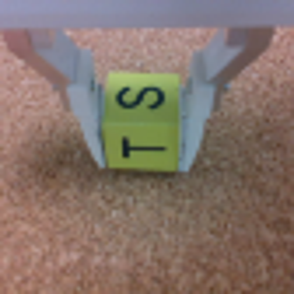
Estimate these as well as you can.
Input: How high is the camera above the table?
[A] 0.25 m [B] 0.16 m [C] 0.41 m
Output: [B] 0.16 m
